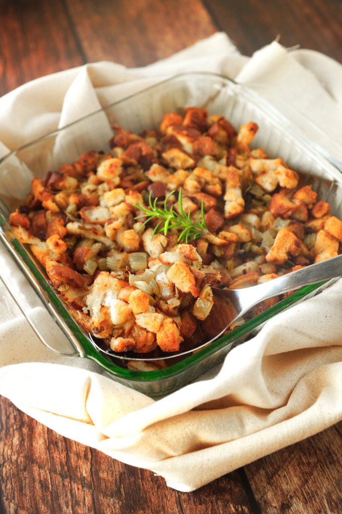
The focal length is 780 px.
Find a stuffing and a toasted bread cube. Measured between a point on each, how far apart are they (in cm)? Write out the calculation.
Stuffing: pixel (194, 240), depth ≈ 55.0 cm
Toasted bread cube: pixel (169, 336), depth ≈ 47.9 cm
Offset across the image ≈ 6.3 cm
Depth offset = 55.0 - 47.9 = 7.1 cm
Straight-line distance = √(offset across the image² + depth offset²) = √(6.3² + 7.1²) = 9.5 cm
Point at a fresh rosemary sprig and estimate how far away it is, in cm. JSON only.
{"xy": [173, 219], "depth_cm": 54.4}
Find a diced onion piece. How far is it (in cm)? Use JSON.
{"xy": [204, 303], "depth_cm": 50.0}
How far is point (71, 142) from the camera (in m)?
0.62
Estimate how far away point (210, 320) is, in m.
0.50
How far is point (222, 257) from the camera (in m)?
0.55
